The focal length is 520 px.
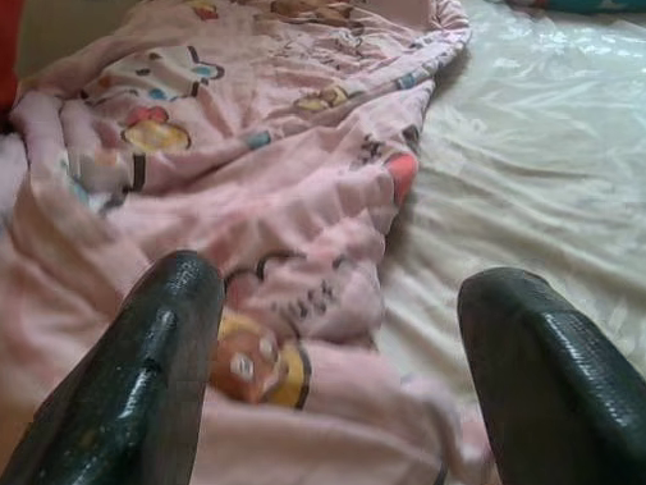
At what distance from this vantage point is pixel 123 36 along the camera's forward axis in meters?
0.804

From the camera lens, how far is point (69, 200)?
0.307 m

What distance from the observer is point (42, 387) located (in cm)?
23.6

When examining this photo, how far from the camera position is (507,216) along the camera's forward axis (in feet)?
1.646

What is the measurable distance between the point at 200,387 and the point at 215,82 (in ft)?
2.205

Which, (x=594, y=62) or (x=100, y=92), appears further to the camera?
(x=594, y=62)

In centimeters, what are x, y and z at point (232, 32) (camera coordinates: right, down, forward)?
(-15.7, -35.8, 88.5)

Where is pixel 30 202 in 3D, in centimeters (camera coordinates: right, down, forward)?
(-18.1, -2.4, 31.0)

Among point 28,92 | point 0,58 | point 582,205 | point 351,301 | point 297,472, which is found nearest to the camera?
point 297,472

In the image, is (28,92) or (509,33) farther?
(509,33)

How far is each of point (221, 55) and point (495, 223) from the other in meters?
0.510

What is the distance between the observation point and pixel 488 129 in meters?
0.653

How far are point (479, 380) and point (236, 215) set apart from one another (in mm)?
274

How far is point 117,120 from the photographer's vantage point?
594 mm

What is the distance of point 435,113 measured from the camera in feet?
2.247

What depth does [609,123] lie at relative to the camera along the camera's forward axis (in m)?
0.680

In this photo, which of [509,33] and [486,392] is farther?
[509,33]

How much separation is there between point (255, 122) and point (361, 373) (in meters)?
0.386

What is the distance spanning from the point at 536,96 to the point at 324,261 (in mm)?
560

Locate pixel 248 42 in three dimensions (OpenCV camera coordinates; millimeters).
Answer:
(-122, -323, 841)

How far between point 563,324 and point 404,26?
957mm

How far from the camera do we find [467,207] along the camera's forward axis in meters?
0.510

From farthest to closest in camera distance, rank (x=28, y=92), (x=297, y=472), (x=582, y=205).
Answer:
(x=28, y=92) > (x=582, y=205) > (x=297, y=472)
